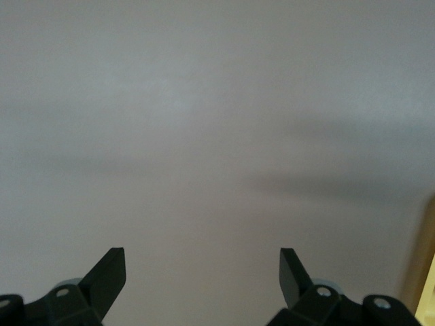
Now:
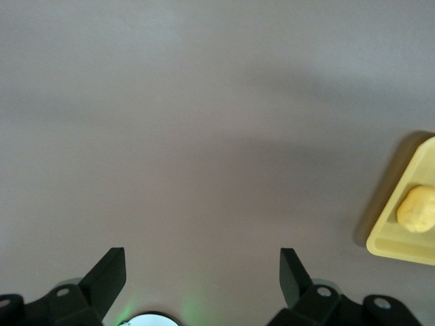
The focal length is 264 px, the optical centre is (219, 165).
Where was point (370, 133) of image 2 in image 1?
[385, 197]
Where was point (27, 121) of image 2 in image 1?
[56, 203]
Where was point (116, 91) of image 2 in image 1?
[132, 173]
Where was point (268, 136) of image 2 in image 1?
[278, 206]
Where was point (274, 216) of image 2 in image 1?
hidden
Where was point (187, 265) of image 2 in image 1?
out of view
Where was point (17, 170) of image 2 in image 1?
[44, 249]
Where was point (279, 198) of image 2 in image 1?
hidden
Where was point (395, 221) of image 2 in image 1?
out of view
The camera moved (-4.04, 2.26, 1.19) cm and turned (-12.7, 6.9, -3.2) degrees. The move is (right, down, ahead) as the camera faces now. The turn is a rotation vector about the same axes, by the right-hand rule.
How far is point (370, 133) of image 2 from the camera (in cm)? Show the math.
Same point in image 1: (385, 197)
Lens distortion: small
With the camera's turn undone = (385, 197) rotated by (12.7, -6.9, 3.2) degrees = (342, 146)
Parallax in x = 342 - 370 = -28 px
Pixels from centre = 342 - 219 = 123 px
Depth = (focal length * move right - pixels from centre * move ahead) / parallax = (264 * (-4.04) - 123 * 1.19) / (-28) = (-1066.56 - 146.37) / (-28) = -1212.93 / (-28) = 43.3 cm
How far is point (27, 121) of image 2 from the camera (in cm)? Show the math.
Same point in image 1: (56, 203)
Lens distortion: small
With the camera's turn undone = (56, 203) rotated by (12.7, -6.9, 3.2) degrees = (9, 134)
Parallax in x = 9 - 27 = -18 px
Pixels from centre = 9 - 219 = -210 px
Depth = (focal length * move right - pixels from centre * move ahead) / parallax = (264 * (-4.04) - (-210) * 1.19) / (-18) = (-1066.56 - (-249.9)) / (-18) = -816.66 / (-18) = 45.4 cm
